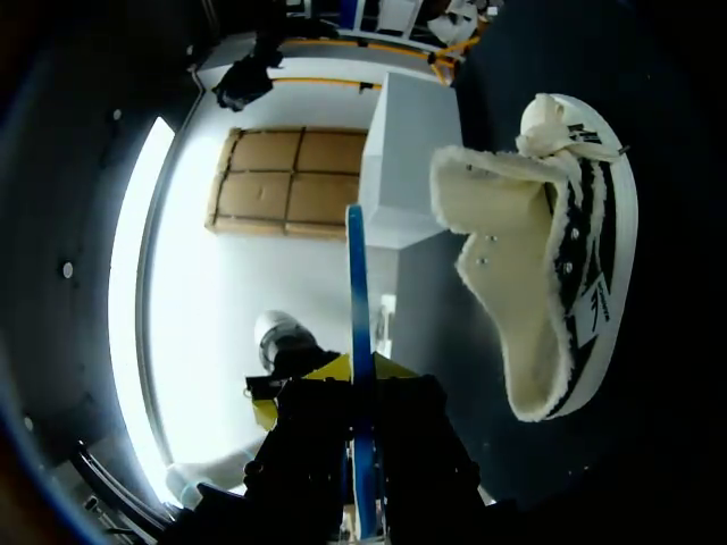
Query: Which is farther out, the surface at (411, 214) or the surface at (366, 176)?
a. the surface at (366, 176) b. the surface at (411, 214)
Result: a
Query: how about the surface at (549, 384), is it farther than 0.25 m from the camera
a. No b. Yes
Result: a
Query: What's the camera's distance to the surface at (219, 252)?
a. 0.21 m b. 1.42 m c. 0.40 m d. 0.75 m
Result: b
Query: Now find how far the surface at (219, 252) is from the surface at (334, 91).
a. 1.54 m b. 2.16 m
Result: a
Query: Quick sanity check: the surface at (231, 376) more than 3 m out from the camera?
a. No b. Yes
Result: a
